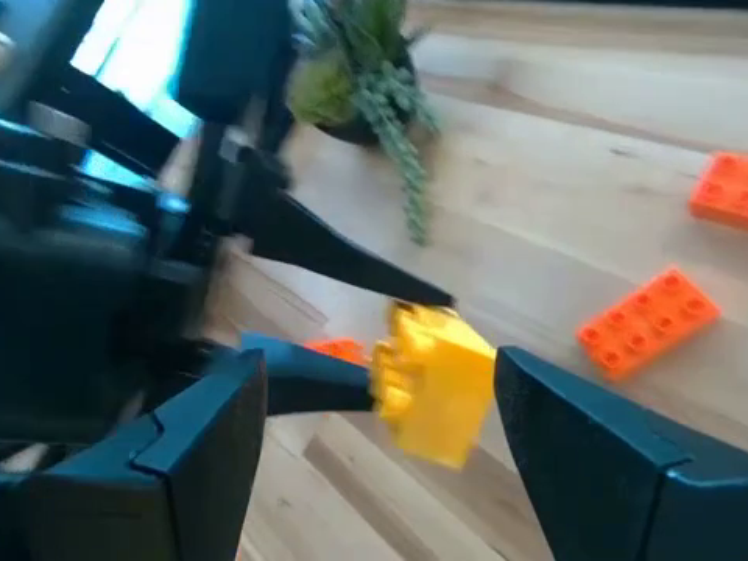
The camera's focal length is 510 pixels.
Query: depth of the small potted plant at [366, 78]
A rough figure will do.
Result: ~38 centimeters
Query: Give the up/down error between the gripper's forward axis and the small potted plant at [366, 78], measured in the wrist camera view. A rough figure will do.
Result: Up 7 centimeters
